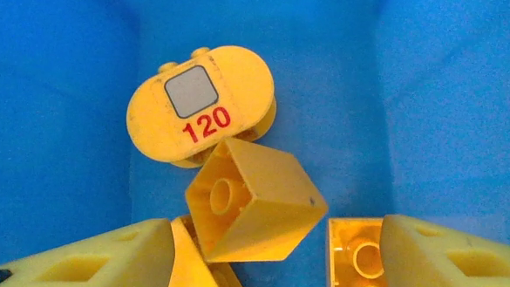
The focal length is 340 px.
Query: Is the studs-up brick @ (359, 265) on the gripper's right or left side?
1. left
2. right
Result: 2
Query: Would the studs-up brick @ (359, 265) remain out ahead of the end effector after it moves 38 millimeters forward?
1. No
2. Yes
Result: 1
